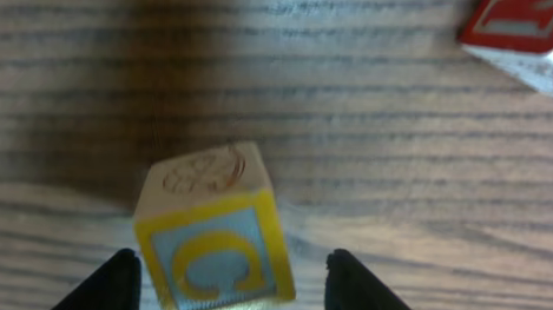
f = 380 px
fingertips—the red-lettered block distance?
(A) 0.721 m (B) 0.086 m (C) 0.355 m (D) 0.175 m
=> B
